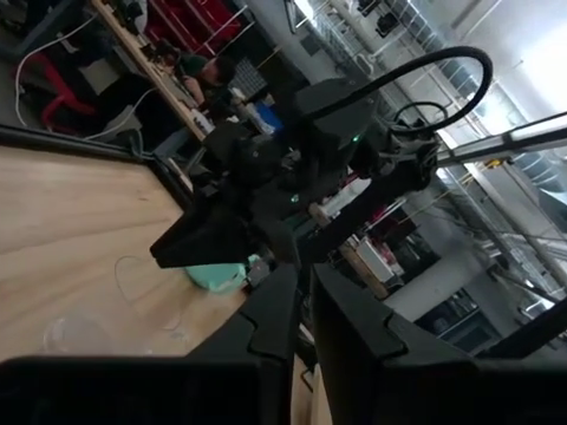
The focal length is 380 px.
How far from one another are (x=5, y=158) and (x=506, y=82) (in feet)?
13.27

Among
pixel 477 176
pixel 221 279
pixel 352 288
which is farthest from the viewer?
pixel 477 176

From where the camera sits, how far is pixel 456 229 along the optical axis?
4.78m

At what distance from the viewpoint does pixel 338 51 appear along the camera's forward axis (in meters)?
4.74

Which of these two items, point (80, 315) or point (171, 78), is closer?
point (80, 315)

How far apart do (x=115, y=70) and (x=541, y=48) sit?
3397 mm

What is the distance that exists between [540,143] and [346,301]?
2.97m

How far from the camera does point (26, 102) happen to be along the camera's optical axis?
2.50 m

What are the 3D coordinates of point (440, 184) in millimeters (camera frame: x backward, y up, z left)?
(-4747, 339, -1908)

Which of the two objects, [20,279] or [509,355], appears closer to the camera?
[20,279]

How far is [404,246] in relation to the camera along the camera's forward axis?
4.81 metres

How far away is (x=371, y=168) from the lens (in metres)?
0.41

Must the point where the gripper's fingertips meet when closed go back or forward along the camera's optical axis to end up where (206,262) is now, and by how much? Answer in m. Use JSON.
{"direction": "forward", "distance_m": 0.241}

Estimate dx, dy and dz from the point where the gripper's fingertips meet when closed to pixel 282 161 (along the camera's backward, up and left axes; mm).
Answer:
(-247, 68, 7)

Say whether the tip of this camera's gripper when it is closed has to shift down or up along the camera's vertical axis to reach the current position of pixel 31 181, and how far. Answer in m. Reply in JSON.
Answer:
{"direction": "up", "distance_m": 0.056}

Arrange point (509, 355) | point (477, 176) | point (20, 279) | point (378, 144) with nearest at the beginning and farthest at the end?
point (20, 279)
point (378, 144)
point (509, 355)
point (477, 176)

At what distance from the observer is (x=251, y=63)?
4.79m

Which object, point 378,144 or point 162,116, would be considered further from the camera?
point 162,116

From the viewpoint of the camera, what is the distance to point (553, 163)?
3.47 meters

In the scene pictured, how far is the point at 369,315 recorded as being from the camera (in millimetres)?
73

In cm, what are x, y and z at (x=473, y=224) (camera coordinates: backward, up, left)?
(-474.8, -15.2, -231.2)

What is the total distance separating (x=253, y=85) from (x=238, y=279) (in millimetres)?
4562

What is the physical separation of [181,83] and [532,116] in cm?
304.1

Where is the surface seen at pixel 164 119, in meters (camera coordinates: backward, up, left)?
(-2.673, 0.655, 0.840)

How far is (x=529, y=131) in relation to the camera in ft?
8.43

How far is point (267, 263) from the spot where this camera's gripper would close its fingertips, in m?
0.73

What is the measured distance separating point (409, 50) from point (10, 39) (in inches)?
150.70
